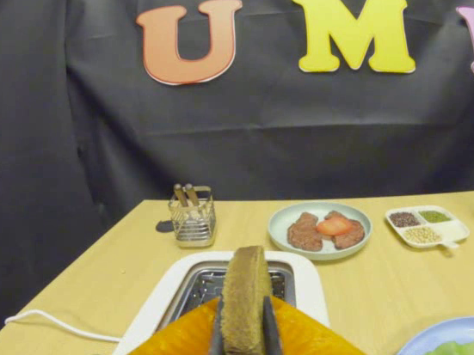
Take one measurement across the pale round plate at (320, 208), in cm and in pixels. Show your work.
Real size ≈ 20.8 cm
Edges: (268, 231), (372, 231)
Size in pixels = 372 - 268 = 104 px
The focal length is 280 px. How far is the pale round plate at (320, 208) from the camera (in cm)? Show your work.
Depth = focal length * real size / size in pixels = 280 * 20.8 / 104 = 56.0 cm
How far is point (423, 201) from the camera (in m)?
0.649
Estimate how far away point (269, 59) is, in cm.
71.7
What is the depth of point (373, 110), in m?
0.738
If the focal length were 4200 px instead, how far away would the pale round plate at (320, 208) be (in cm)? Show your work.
Depth = focal length * real size / size in pixels = 4200 * 20.8 / 104 = 840.0 cm
